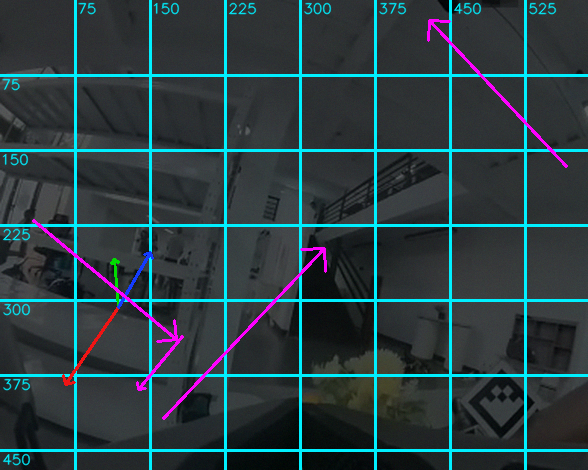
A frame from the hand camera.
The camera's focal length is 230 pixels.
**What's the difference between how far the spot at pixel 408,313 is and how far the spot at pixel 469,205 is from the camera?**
About 112 cm.

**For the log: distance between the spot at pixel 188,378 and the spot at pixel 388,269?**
About 501 cm.

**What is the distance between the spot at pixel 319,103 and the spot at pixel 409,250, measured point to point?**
About 402 cm.

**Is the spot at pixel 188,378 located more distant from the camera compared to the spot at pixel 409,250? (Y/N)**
N.

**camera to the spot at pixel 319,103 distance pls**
About 190 cm.

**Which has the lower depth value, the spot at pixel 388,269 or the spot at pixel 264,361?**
The spot at pixel 264,361.

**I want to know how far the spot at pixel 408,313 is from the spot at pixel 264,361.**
About 353 cm.

